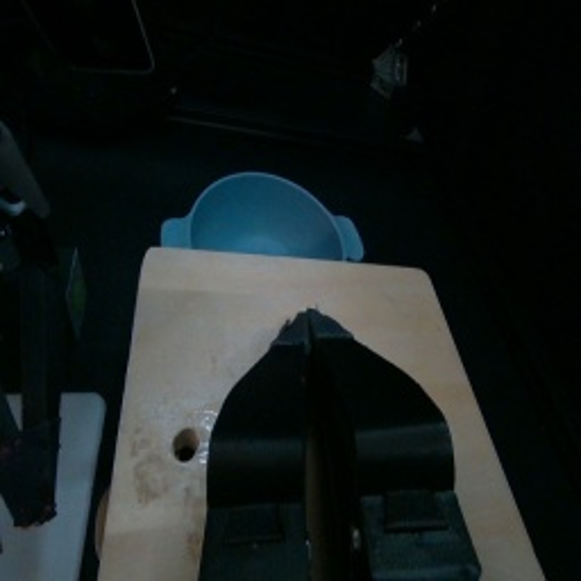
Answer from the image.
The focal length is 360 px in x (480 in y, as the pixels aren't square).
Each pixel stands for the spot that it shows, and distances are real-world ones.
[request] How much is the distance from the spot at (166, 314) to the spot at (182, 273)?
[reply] Roughly 0.019m.
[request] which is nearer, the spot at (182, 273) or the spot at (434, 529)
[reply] The spot at (434, 529).
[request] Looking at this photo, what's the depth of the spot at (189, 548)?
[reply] Roughly 0.108m.
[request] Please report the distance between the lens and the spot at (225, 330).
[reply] Roughly 0.152m.
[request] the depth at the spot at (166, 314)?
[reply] Roughly 0.150m.
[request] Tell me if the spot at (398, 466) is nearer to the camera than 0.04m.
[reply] No.
